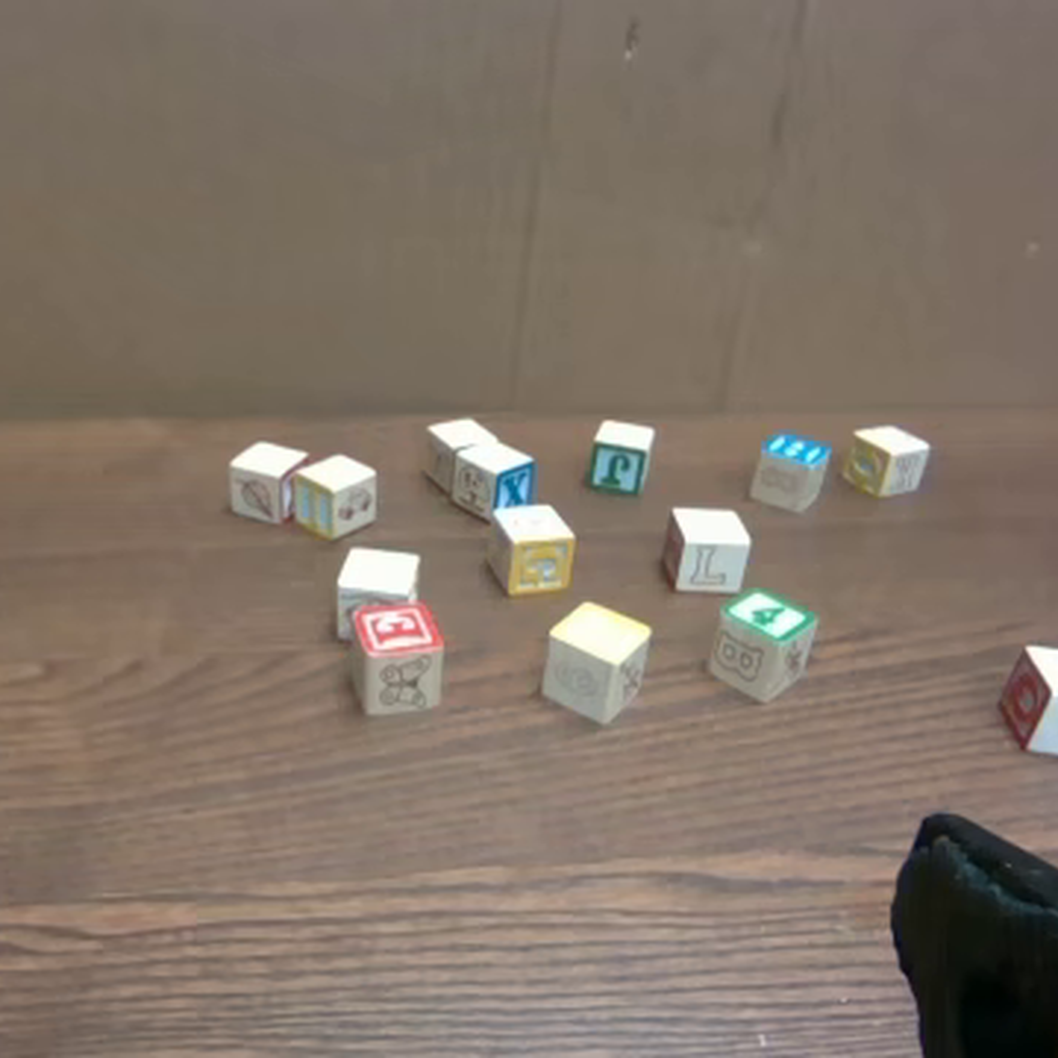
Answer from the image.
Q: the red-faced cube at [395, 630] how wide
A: 3.3 centimeters.
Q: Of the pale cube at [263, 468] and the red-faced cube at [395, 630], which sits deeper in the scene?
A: The pale cube.
